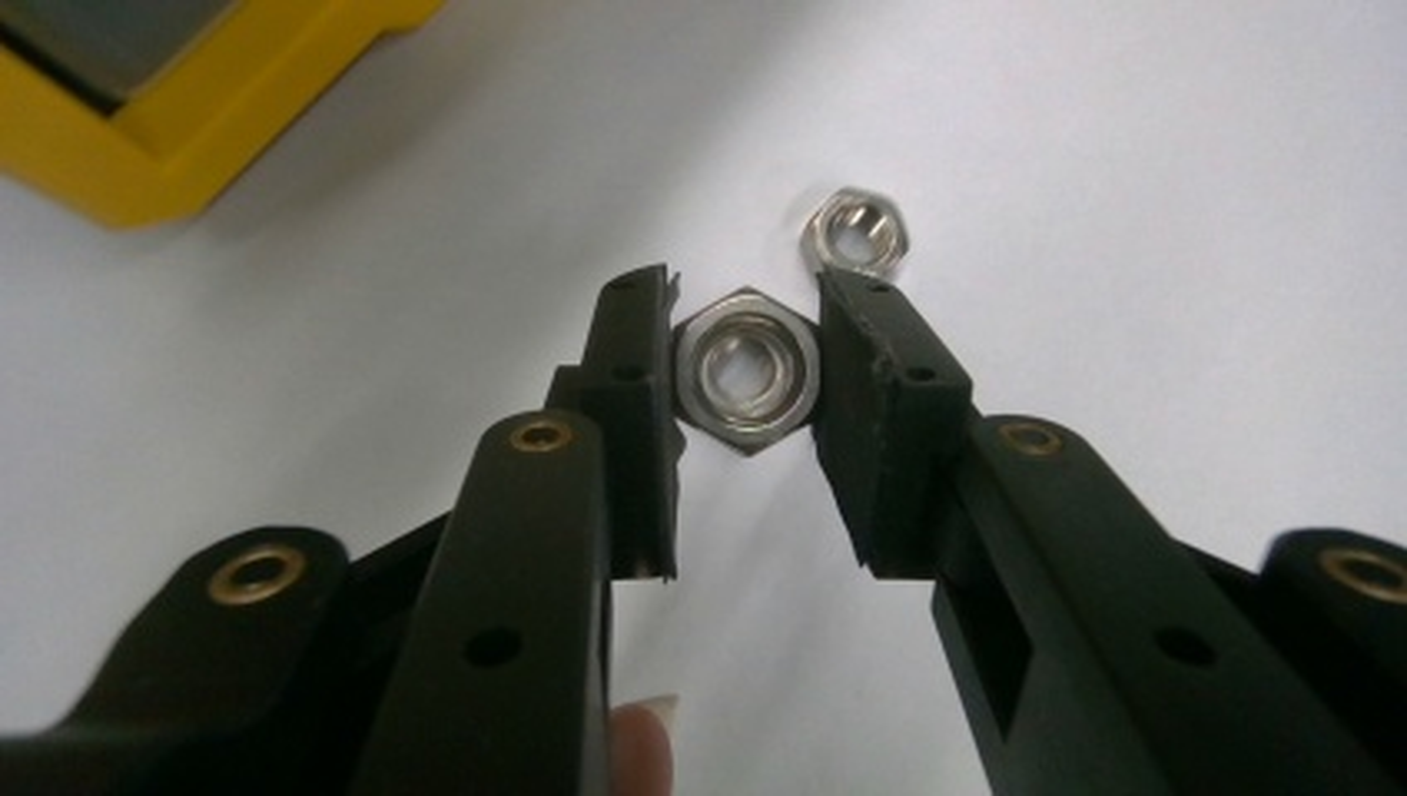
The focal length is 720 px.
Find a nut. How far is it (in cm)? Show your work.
Position in the image: (851, 237)
Endpoints: (806, 226), (908, 239)
Apparent span = √((908 - 806)² + (239 - 226)²) = 103 px
Actual span ≈ 2.3 cm
Distance from the camera = focal length · actual span / apparent span = 720 · 2.3 / 103 = 16.1 cm
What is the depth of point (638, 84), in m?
0.176
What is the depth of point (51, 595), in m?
0.148
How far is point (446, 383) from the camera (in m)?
0.161
